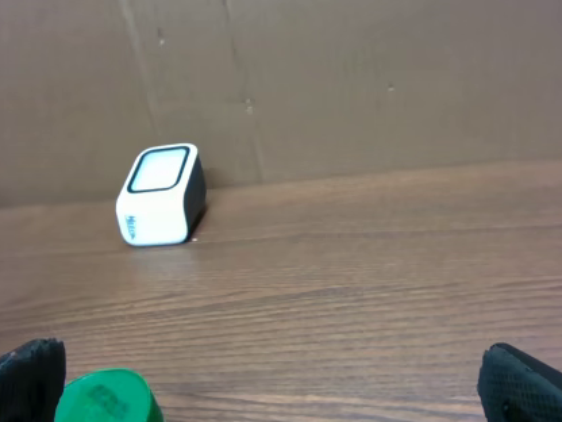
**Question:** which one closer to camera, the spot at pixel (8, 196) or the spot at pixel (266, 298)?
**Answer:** The spot at pixel (266, 298) is closer to the camera.

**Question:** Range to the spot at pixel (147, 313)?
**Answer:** It's roughly 424 mm from the lens.

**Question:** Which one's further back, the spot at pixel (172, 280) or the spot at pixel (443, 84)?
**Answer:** The spot at pixel (443, 84) is deeper.

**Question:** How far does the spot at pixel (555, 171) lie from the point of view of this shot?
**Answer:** 532 mm from the camera.

